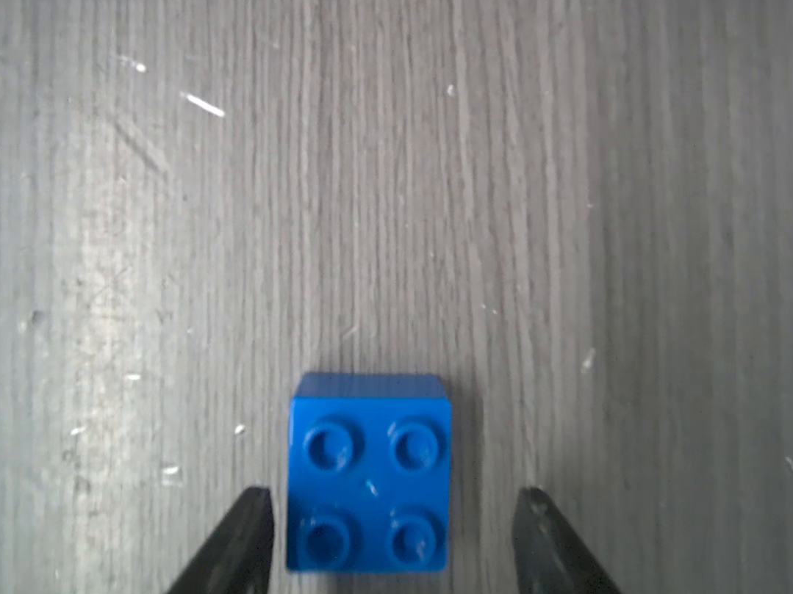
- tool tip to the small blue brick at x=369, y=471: 1 cm.
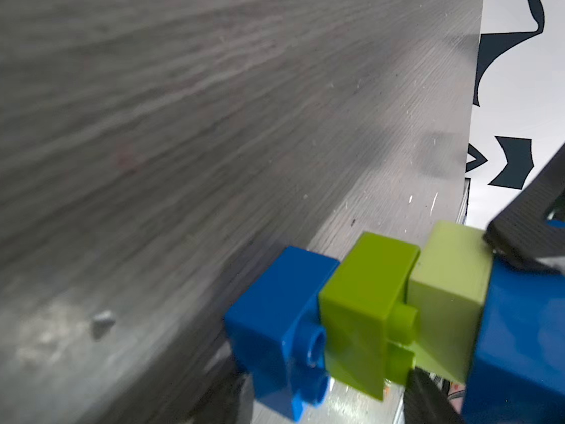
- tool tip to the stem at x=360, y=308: 3 cm.
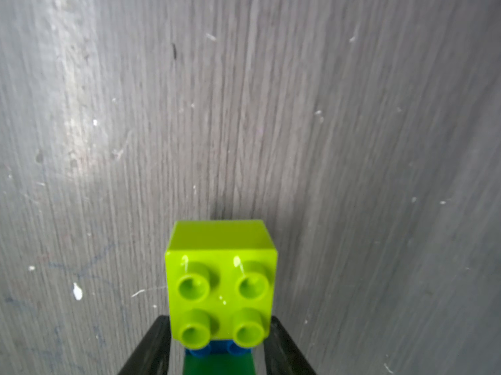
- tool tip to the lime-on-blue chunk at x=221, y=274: 4 cm.
